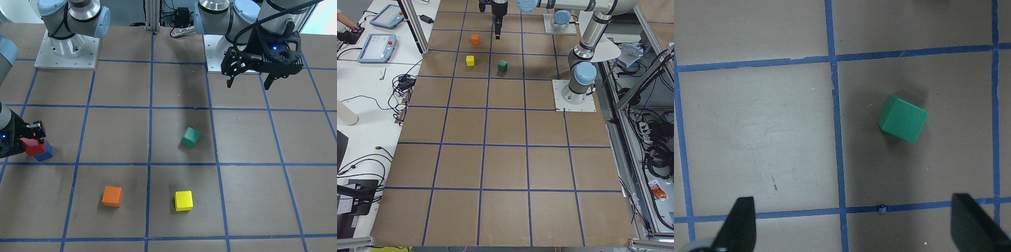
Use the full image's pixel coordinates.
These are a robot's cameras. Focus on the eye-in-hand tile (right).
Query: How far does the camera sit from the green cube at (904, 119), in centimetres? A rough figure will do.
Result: 44
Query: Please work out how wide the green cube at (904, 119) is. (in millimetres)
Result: 61
